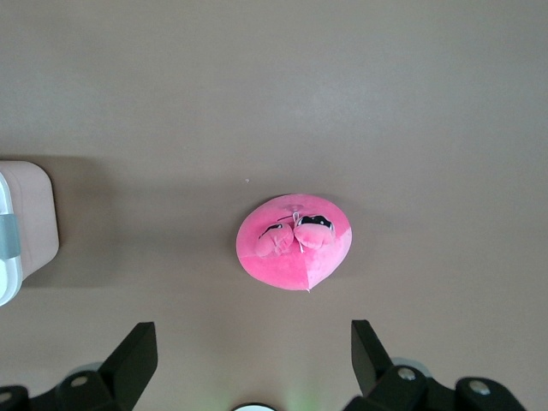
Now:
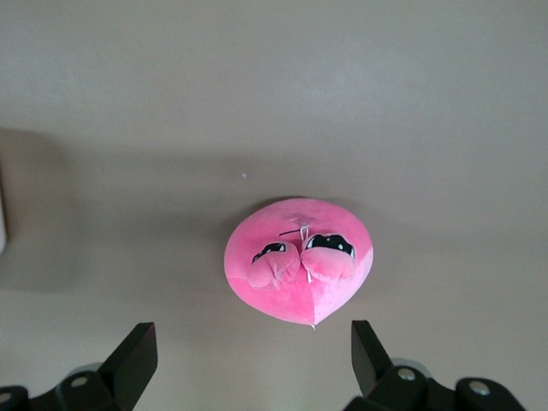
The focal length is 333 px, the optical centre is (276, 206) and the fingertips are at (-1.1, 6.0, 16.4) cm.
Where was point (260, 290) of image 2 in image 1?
[266, 260]
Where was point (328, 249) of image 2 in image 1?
[312, 224]
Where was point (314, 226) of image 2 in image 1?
[303, 212]
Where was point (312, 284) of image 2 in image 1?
[304, 254]
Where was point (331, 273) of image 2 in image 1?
[316, 240]
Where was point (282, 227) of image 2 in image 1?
[279, 214]
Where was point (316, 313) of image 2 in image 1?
[309, 277]
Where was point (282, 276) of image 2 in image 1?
[281, 245]
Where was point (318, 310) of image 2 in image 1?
[310, 274]
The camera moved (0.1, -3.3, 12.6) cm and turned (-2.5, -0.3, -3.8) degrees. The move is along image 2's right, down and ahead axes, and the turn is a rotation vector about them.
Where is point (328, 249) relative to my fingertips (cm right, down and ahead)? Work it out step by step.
Same point in image 1: (312, 224)
Lens distortion: small
With the camera's turn undone = (312, 224) rotated by (2.5, 0.3, 3.8) degrees = (313, 212)
Shift in y = 212 - 249 = -37 px
Pixels from centre = 212 - 206 = 6 px
Depth = (focal length * move down - pixels from centre * move ahead) / shift = (333 * (-3.3) - 6 * 12.6) / (-37) = (-1098.9 - 75.6) / (-37) = -1174.5 / (-37) = 31.7 cm
Right of the camera = (x - centre x) * depth / focal length = (328 - 276) * 31.7 / 333 = 5.0 cm
Down from the camera = (y - centre y) * depth / focal length = (249 - 206) * 31.7 / 333 = 4.1 cm
Offset = (right, down, depth) - fingertips = (5.0, 4.1, 31.7) - (-1.1, 6.0, 16.4) = (6.1, -1.9, 15.3) cm
Between the fingers? no
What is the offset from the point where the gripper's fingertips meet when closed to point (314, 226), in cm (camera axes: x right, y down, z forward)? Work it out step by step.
Same point in image 1: (303, 212)
Lens distortion: small
With the camera's turn undone = (303, 212) rotated by (2.5, 0.3, 3.8) degrees = (305, 199)
Shift in y = 199 - 226 = -27 px
Pixels from centre = 199 - 206 = -7 px
Depth = (focal length * move down - pixels from centre * move ahead) / shift = (333 * (-3.3) - (-7) * 12.6) / (-27) = (-1098.9 - (-88.2)) / (-27) = -1010.7 / (-27) = 37.4 cm
Right of the camera = (x - centre x) * depth / focal length = (314 - 276) * 37.4 / 333 = 4.3 cm
Down from the camera = (y - centre y) * depth / focal length = (226 - 206) * 37.4 / 333 = 2.2 cm
Offset = (right, down, depth) - fingertips = (4.3, 2.2, 37.4) - (-1.1, 6.0, 16.4) = (5.4, -3.8, 21.0) cm
Between the fingers? no
